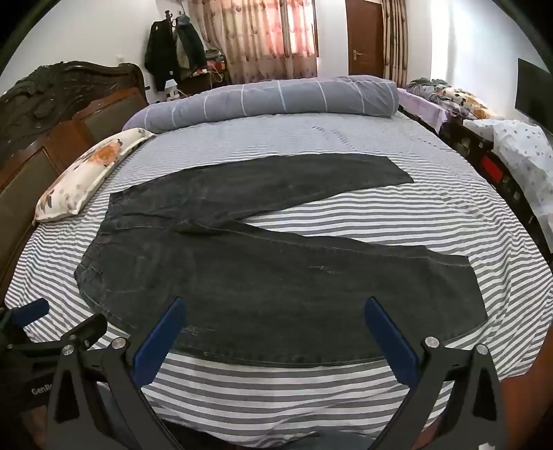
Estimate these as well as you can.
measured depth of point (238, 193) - 0.437 m.
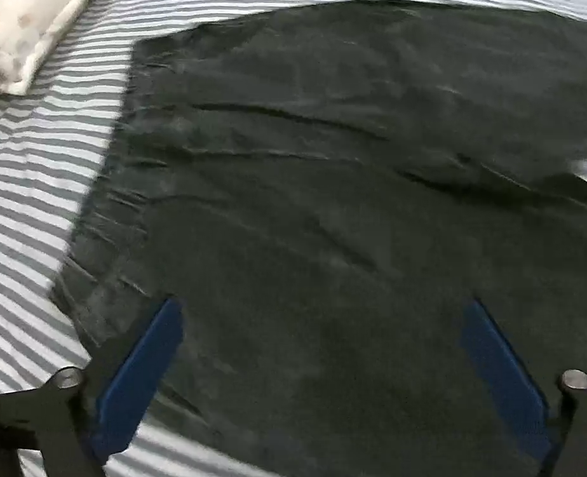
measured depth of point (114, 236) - 0.265 m.
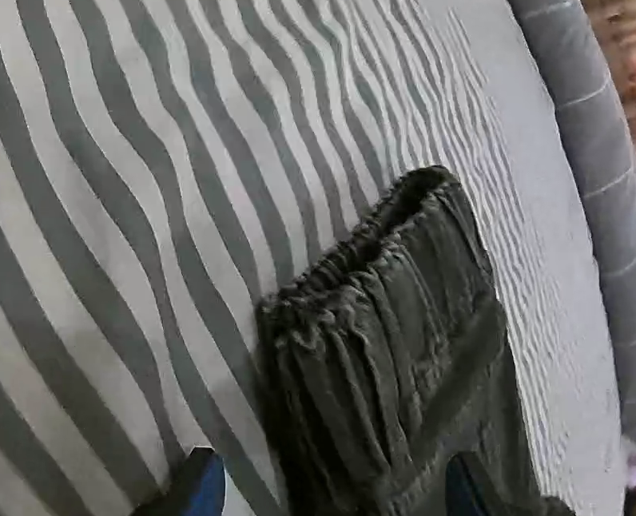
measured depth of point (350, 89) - 0.203 m.
